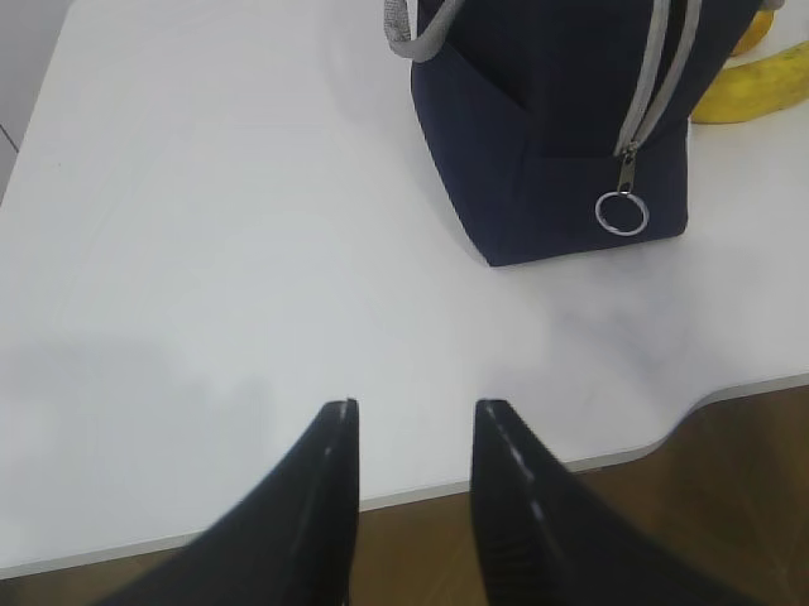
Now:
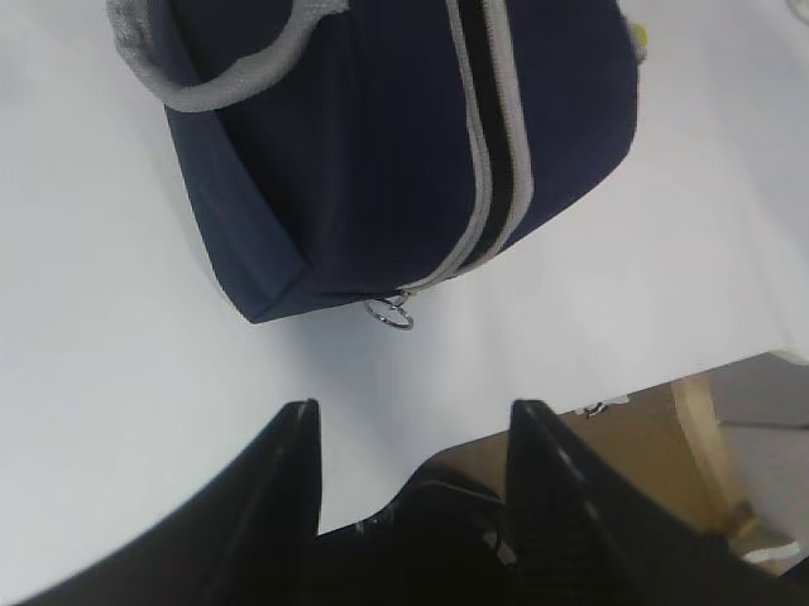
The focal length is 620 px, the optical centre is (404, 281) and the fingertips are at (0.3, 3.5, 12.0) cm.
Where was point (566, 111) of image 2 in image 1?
out of view
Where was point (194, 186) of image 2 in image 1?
[437, 142]
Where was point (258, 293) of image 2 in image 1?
[497, 205]
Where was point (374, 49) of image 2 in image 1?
out of view
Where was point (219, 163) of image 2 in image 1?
[456, 88]
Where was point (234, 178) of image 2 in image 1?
[467, 84]
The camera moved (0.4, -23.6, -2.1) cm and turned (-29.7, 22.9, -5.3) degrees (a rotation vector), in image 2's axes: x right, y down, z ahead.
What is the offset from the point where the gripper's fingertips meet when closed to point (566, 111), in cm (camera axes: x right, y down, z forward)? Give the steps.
In image 1: out of view, so can't triangulate
Depth ≈ 22.5 cm
Right of the camera = (x − centre x) × depth ÷ focal length = (566 − 404) × 22.5 ÷ 620 = 5.9 cm
Down from the camera = (y − centre y) × depth ÷ focal length = (111 − 281) × 22.5 ÷ 620 = -6.2 cm
Offset = (right, down, depth) − fingertips = (5.9, -6.2, 22.5) − (0.3, 3.5, 12.0) = (5.6, -9.7, 10.5) cm
Between the fingers? no
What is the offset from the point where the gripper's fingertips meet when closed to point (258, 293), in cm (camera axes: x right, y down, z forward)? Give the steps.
In image 1: (497, 205)
Lens distortion: small
With the camera's turn undone = (497, 205) rotated by (29.7, -22.9, 5.3) degrees = (258, -192)
Parallax in y = -192 − 293 = -485 px
Pixels from centre = -192 − 281 = -473 px
Depth = (focal length × move down − pixels from centre × move ahead) ÷ parallax = (620 × (-23.6) − (-473) × (-2.1)) ÷ (-485) = (-14632 − 993.3) ÷ (-485) = -15625.3 ÷ (-485) = 32.2 cm
Right of the camera = (x − centre x) × depth ÷ focal length = (258 − 404) × 32.2 ÷ 620 = -7.6 cm
Down from the camera = (y − centre y) × depth ÷ focal length = (293 − 281) × 32.2 ÷ 620 = 0.6 cm
Offset = (right, down, depth) − fingertips = (-7.6, 0.6, 32.2) − (0.3, 3.5, 12.0) = (-7.9, -2.9, 20.2) cm
Between the fingers? no
